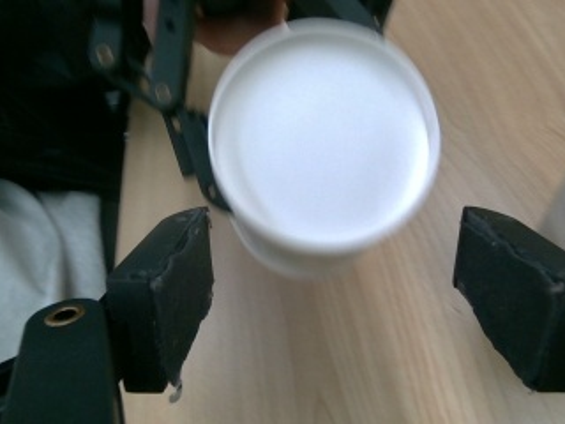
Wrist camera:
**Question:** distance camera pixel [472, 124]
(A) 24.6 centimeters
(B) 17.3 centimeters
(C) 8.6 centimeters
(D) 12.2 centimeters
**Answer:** (A)

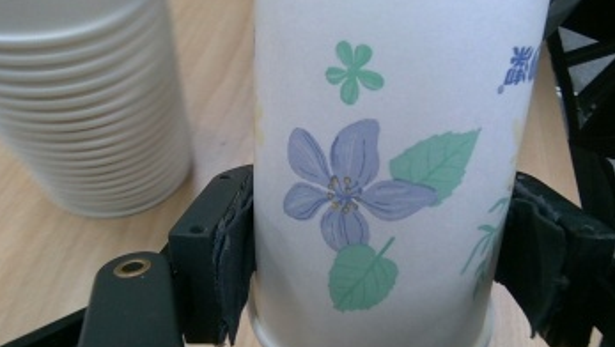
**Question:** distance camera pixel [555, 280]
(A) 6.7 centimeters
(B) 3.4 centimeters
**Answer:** (A)

